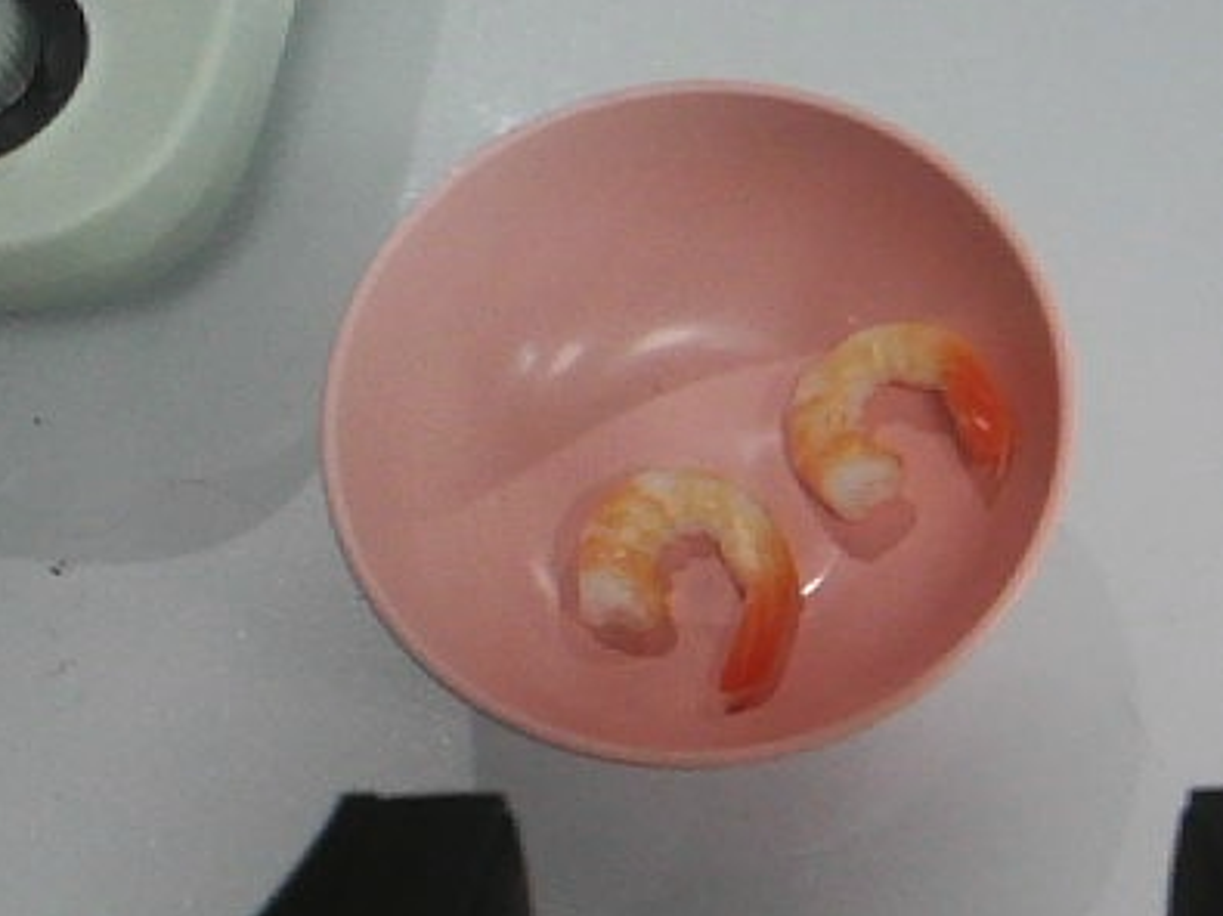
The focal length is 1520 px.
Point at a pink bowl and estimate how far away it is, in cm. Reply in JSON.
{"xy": [599, 311], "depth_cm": 32.1}
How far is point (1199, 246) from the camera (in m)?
0.353
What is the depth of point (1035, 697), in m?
0.314
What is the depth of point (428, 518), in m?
0.292
